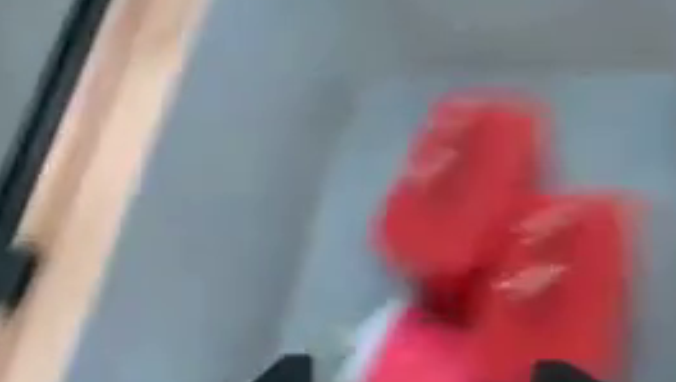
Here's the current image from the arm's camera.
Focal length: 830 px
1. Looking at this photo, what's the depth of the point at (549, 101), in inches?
~10 in
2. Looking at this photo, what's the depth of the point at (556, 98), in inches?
~10 in
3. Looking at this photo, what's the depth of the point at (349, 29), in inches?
~11 in
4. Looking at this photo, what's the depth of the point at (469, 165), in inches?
~8 in
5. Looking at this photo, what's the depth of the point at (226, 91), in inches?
~9 in
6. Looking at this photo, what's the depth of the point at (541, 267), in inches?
~7 in
